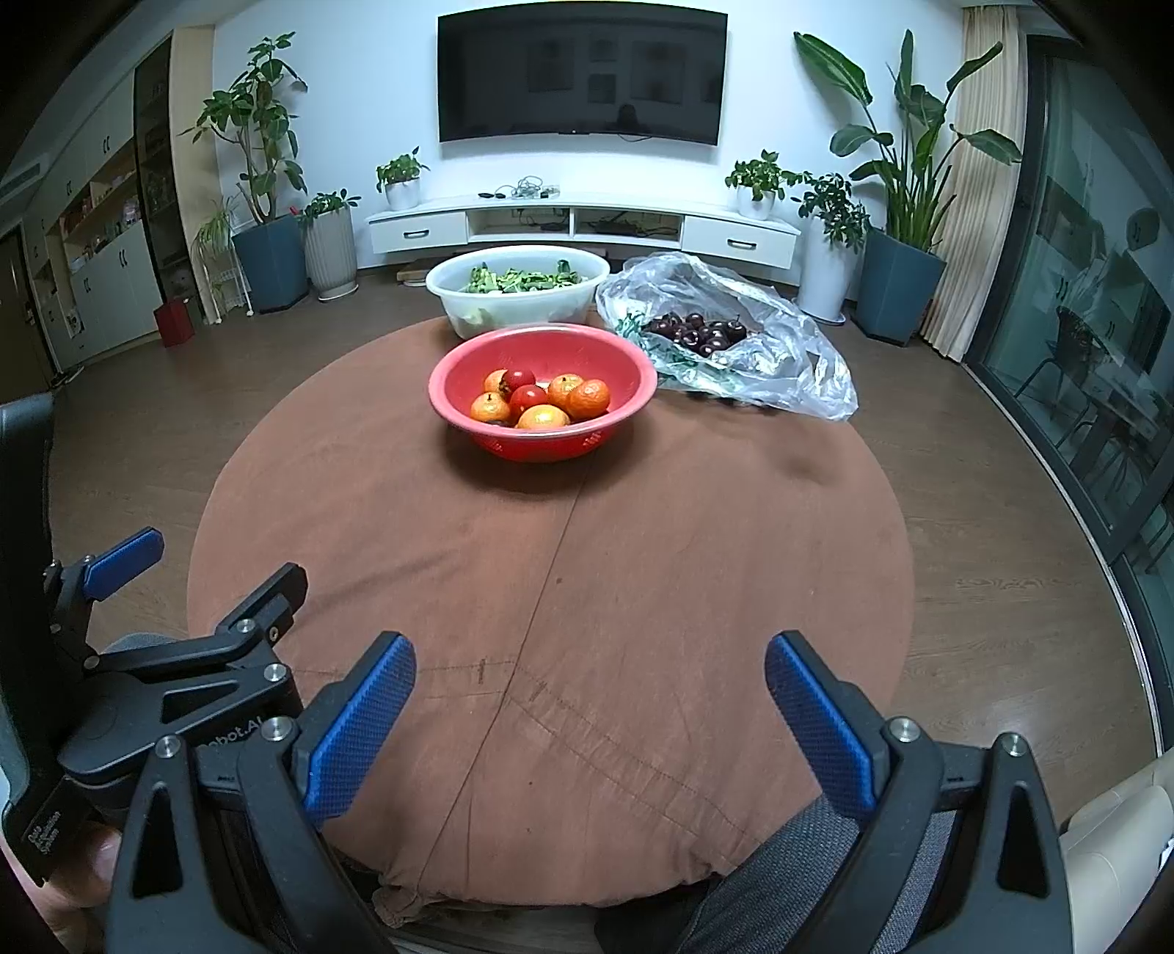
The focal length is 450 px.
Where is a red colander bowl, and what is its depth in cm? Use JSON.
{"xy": [548, 349], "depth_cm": 44.2}
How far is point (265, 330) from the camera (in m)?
1.771
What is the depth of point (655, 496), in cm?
35.2
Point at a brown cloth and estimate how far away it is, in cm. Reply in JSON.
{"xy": [588, 740], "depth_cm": 22.2}
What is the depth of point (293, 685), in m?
0.099
